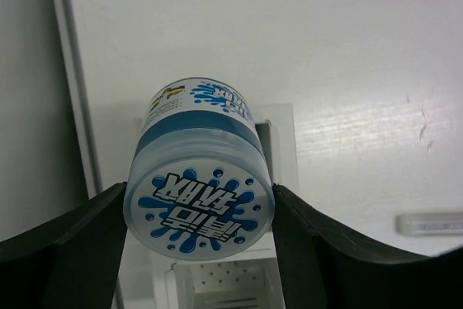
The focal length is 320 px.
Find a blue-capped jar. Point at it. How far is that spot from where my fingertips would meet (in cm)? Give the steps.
Where the fingertips would meet: pixel (198, 191), depth ≈ 14.9 cm
Blue-capped jar: pixel (197, 151), depth ≈ 11.7 cm
Ahead = object depth - fingertip depth = 11.7 - 14.9 = -3.2 cm
Right of the fingertips ≈ 0.1 cm
Down from the fingertips ≈ -1.8 cm
Distance = √(ahead² + right² + down²) = √((-3.2)² + 0.1² + (-1.8)²) = 3.7 cm
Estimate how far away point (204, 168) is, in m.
0.12
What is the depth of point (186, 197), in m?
0.12
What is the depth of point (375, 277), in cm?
5.2
